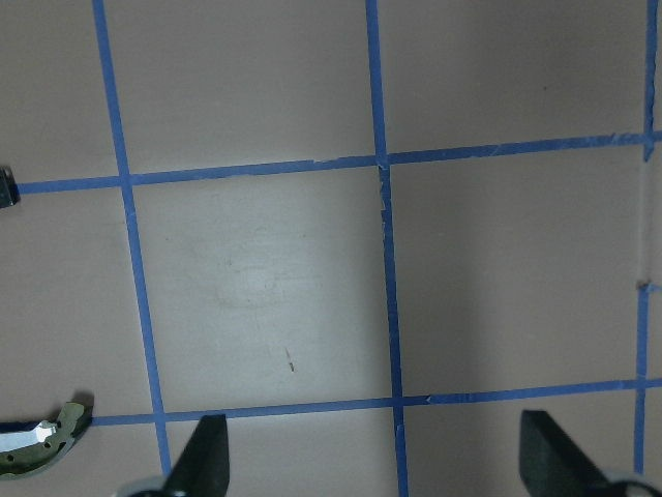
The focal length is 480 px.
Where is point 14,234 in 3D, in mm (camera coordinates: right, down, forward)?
(-304, -15, 456)

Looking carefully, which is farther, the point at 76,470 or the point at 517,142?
the point at 76,470

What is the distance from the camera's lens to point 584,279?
457 mm

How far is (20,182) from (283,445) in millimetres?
360

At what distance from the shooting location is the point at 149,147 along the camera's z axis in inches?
17.37

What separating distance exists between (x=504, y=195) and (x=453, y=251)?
0.069m

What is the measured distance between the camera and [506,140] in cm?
43.7

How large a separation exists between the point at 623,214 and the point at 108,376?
0.522 meters

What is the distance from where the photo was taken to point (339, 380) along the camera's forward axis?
1.569ft

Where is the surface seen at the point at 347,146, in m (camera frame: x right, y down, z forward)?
(0.012, -0.095, 0.439)

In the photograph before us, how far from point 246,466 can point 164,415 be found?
0.099 meters

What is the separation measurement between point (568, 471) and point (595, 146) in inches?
15.69

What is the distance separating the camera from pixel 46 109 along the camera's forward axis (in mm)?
436

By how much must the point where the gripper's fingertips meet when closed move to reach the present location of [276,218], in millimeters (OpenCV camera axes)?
(-66, -87, 291)

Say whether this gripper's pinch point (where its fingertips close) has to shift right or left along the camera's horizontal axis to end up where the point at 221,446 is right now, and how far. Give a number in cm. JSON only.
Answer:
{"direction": "left", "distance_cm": 4.5}

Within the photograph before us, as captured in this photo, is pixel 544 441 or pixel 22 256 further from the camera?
pixel 22 256

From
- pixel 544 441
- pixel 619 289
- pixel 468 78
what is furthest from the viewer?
pixel 619 289

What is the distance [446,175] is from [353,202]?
0.293 feet

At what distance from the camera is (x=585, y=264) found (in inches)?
17.92

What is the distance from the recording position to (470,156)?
440mm

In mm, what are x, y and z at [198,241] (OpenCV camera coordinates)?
(-129, -8, 456)

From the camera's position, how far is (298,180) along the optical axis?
445 millimetres

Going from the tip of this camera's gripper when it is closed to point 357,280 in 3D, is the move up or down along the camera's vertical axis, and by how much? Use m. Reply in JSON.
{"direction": "up", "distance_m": 0.029}

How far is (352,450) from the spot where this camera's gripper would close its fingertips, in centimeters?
36.2

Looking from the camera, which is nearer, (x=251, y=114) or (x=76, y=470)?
(x=251, y=114)

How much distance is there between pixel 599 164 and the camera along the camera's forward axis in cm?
43.9

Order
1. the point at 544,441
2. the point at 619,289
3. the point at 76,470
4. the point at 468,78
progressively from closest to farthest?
the point at 544,441, the point at 468,78, the point at 619,289, the point at 76,470
